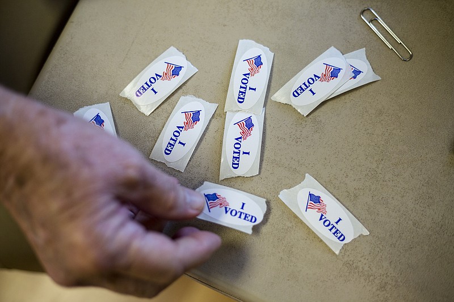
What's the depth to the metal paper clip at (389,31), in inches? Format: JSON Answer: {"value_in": 13.0}
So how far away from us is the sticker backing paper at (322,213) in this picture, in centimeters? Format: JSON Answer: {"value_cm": 29.8}
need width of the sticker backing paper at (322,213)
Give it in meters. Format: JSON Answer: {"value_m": 0.025}
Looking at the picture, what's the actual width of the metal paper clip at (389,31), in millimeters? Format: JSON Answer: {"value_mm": 10}
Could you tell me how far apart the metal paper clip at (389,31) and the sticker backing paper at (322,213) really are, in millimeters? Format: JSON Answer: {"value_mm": 141}
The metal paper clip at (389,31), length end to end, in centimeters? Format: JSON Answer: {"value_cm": 4.9}
